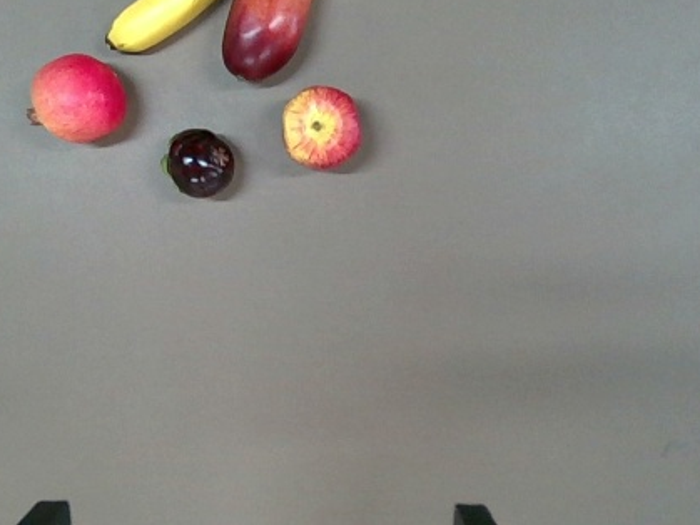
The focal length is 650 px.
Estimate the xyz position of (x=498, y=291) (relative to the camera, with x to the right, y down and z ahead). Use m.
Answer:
(0.139, 0.028, 0.623)

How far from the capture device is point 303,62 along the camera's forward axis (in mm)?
601

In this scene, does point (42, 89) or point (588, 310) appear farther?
point (588, 310)

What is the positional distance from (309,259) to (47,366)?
0.289 meters

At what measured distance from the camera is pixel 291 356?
0.629 meters

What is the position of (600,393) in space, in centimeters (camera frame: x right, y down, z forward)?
(24.0, 12.7, 63.4)

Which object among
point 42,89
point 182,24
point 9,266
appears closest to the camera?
point 42,89

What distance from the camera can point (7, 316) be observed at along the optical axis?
0.625m

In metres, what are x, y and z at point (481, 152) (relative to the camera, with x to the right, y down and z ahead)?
(0.120, -0.100, 0.609)

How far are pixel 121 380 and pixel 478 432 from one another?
35.9cm

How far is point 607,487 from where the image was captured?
0.644 m

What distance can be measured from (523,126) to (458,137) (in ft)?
0.194

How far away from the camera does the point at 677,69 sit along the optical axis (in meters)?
0.602

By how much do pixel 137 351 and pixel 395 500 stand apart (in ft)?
0.979

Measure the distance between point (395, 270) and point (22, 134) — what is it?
0.381 m

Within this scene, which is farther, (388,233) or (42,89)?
(388,233)

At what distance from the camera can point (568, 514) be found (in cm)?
64.8

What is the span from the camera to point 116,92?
0.564 meters

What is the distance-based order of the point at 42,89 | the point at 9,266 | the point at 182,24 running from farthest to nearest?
the point at 9,266
the point at 182,24
the point at 42,89

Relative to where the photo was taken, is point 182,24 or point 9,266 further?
point 9,266

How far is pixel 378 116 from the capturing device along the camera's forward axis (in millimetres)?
606

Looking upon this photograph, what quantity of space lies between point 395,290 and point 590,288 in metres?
0.182

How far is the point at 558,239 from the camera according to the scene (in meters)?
0.618
